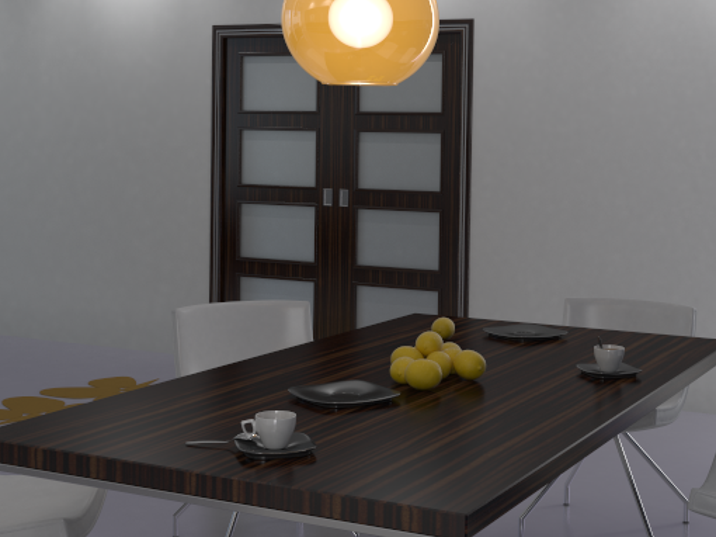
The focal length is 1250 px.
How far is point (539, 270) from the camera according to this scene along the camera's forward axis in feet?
22.2

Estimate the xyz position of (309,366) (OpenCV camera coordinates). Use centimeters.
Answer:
(-13, 26, 342)

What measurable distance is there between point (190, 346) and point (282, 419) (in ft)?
6.35

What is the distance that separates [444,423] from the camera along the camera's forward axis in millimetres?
2756

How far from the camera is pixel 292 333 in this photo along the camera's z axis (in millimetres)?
4550

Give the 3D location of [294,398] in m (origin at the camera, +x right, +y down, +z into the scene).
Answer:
(-0.15, 0.31, 3.01)

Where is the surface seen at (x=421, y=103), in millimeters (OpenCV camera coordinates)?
(364, -942, 7065)

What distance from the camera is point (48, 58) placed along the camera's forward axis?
834cm

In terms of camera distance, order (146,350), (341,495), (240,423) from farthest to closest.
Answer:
1. (146,350)
2. (240,423)
3. (341,495)

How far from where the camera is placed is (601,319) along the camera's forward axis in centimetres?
470

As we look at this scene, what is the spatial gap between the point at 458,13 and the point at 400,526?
16.6 feet

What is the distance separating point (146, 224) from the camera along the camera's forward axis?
8.05 metres

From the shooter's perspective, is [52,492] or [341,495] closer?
[341,495]

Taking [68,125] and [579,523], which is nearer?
[579,523]

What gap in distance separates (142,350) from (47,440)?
5594 millimetres

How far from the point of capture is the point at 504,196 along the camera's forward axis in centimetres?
683

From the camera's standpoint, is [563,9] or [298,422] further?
[563,9]

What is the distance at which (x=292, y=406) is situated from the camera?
9.58 feet

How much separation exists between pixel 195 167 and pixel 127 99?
69 cm

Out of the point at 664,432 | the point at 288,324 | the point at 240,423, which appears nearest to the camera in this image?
the point at 240,423

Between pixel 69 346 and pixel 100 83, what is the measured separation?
1713 mm

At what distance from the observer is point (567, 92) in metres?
6.59

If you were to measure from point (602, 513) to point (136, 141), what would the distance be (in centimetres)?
441
